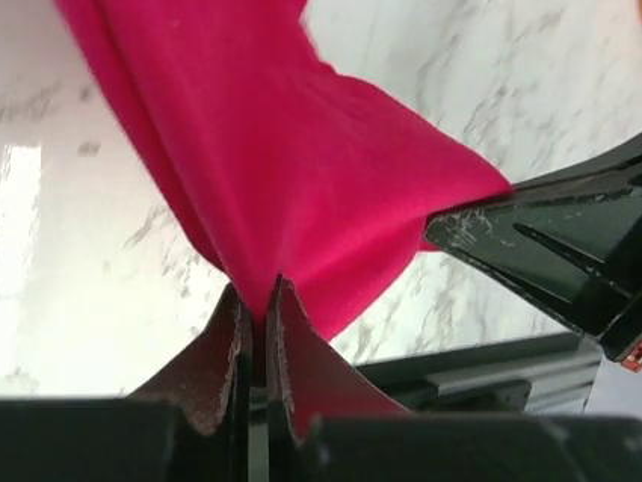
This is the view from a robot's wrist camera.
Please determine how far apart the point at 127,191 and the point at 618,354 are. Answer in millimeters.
The distance is about 226 millimeters.
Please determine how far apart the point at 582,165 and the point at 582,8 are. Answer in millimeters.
The distance is about 350 millimeters.
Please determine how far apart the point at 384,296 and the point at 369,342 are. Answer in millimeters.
The distance is about 38 millimeters.
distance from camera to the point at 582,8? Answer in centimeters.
53 centimeters, roughly.
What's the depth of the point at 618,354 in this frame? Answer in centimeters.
Close to 23 centimeters.
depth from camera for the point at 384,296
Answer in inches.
Its depth is about 18 inches.
